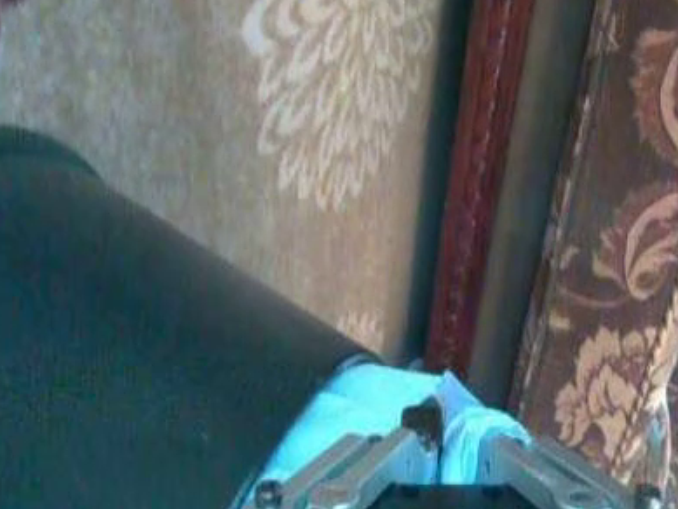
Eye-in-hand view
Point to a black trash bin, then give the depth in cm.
(x=21, y=384), 26.1 cm
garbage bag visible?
yep
